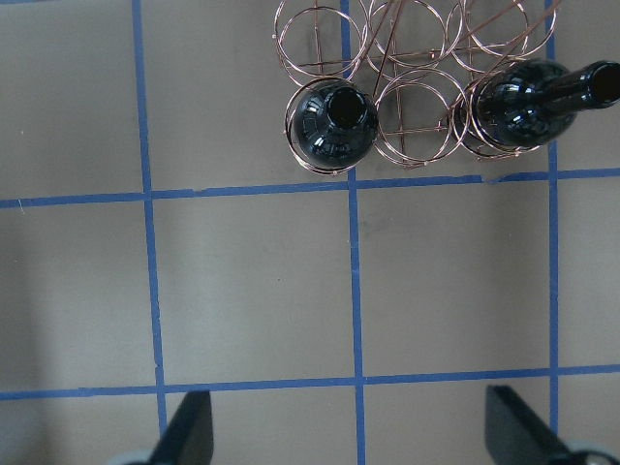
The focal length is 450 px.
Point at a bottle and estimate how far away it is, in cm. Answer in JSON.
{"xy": [334, 121], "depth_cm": 27.7}
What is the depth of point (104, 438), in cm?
55.7
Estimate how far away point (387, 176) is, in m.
0.530
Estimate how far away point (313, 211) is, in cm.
53.4
